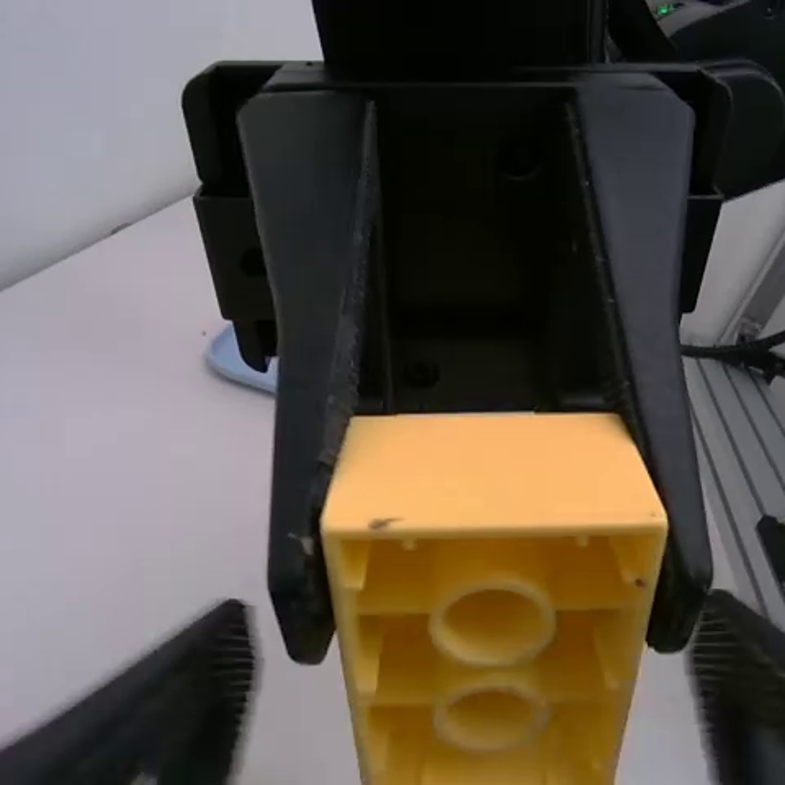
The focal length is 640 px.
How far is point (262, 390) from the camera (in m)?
0.54
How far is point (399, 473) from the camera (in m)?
0.07
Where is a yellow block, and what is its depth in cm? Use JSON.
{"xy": [494, 475], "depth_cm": 6.6}
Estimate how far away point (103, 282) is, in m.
0.60
